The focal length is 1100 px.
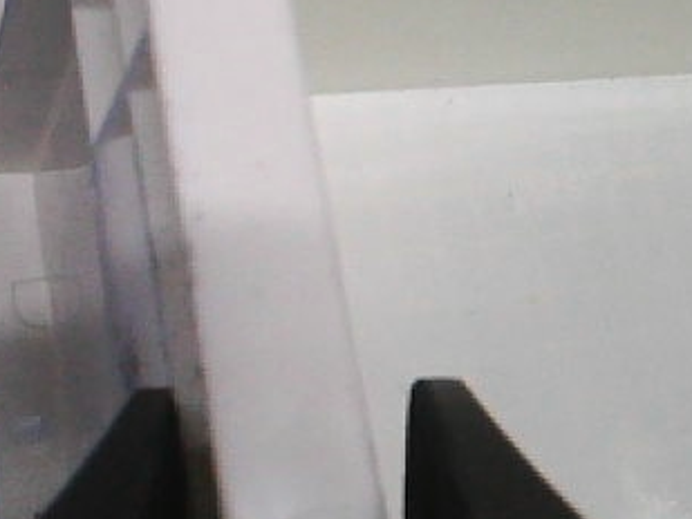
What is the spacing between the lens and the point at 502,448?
10.3cm

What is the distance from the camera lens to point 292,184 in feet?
0.360

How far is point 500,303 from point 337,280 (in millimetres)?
265

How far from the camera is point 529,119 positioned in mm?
392

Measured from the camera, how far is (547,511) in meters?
0.093

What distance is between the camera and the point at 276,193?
0.109 meters

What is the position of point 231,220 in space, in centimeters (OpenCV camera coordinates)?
(-1.1, -0.4, 10.7)

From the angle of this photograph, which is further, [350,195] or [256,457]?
[350,195]

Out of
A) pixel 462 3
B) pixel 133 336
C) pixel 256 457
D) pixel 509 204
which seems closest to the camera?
pixel 256 457

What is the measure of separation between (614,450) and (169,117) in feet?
0.954

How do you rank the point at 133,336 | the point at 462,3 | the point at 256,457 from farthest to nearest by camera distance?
the point at 462,3 → the point at 133,336 → the point at 256,457

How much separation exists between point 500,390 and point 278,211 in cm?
26.1

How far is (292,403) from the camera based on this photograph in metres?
0.102

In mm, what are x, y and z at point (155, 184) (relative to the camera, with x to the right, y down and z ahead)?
(-19, -8, 111)

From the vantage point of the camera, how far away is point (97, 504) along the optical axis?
0.091 meters

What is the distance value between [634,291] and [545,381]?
5.0cm

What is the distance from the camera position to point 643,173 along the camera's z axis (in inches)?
15.94

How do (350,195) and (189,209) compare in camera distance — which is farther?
(350,195)

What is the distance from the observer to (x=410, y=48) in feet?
1.133

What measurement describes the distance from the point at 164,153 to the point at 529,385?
0.890 feet

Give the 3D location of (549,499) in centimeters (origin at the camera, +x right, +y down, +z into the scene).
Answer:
(1.7, 2.0, 9.5)

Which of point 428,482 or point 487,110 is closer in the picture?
point 428,482

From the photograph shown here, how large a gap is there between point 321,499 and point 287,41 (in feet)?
0.151
